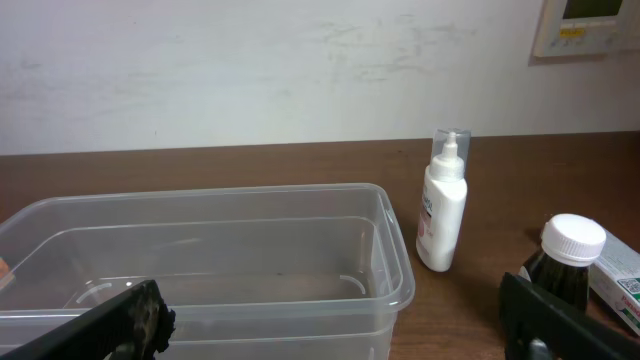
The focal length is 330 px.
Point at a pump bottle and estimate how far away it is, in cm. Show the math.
Position in the image: (443, 216)
Endpoints: (422, 197), (465, 202)
Size in pixels = √((465 - 422)² + (202 - 197)²) = 43 px
Actual size ≈ 3.7 cm
Distance from the camera = focal length × actual size / size in pixels = 330 × 3.7 / 43 = 28.4 cm
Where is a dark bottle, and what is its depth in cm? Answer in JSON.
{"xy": [565, 265], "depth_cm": 20.4}
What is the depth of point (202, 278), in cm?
33.5
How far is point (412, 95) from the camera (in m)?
0.580
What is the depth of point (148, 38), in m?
0.554
